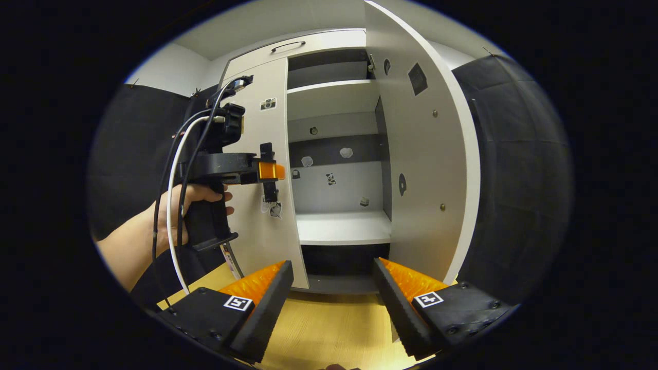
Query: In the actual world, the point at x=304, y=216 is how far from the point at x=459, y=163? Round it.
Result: 54 cm
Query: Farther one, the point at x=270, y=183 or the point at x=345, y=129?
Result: the point at x=345, y=129
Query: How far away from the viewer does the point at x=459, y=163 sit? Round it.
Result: 9 cm
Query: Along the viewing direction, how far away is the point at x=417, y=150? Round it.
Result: 17 cm
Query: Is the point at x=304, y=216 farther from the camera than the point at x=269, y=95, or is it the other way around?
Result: the point at x=304, y=216
